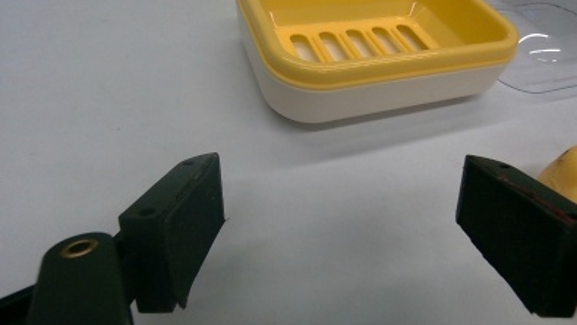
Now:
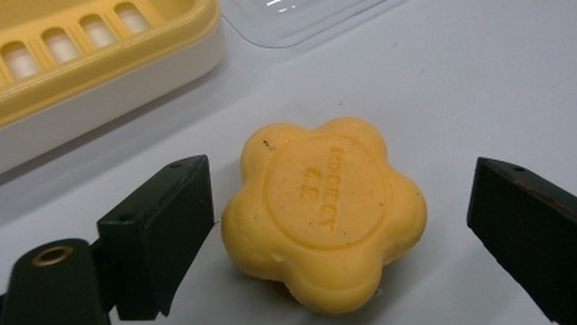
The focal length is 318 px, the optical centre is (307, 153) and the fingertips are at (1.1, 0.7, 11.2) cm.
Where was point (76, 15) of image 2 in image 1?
[369, 25]
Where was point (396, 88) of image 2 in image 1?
out of view
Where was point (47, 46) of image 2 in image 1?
[349, 41]
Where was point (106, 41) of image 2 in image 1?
[391, 49]
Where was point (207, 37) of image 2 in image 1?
[500, 65]
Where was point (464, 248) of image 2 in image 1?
out of view
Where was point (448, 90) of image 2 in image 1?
out of view
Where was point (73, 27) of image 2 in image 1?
[369, 32]
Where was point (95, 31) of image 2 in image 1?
[381, 40]
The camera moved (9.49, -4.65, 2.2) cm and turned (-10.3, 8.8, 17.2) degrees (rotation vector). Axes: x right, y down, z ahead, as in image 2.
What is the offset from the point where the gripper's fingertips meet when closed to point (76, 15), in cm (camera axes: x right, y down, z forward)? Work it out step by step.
Same point in image 1: (369, 25)
Lens distortion: small
Without the rotation = (369, 25) rotated by (10.3, -8.8, -17.2) degrees = (271, -52)
Disparity in x = 271 - 76 = 195 px
Pixels from centre = 271 - 307 = -36 px
Depth = (focal length * move right - pixels from centre * move ahead) / disparity = (318 * 9.49 - (-36) * 2.2) / 195 = (3017.82 - (-79.2)) / 195 = 3097.02 / 195 = 15.9 cm
Right of the camera ≈ -11.7 cm
Down from the camera ≈ -7.0 cm
From the fingertips = (right, down, depth) - fingertips = (-11.7, -7.0, 15.9) - (1.1, 0.7, 11.2) = (-12.8, -7.7, 4.7) cm
Would closing now pinch that exact spot? no
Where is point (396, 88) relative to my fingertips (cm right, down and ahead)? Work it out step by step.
Same point in image 1: out of view, so can't triangulate
Estimated depth ≈ 16.1 cm
Right of the camera = (x - centre x) * depth / focal length = (396 - 307) * 16.1 / 318 = 4.5 cm
Down from the camera = (y - centre y) * depth / focal length = (88 - 153) * 16.1 / 318 = -3.3 cm
From the fingertips = (right, down, depth) - fingertips = (4.5, -3.3, 16.1) - (1.1, 0.7, 11.2) = (3.4, -4.0, 4.9) cm
Would closing now pinch that exact spot? no
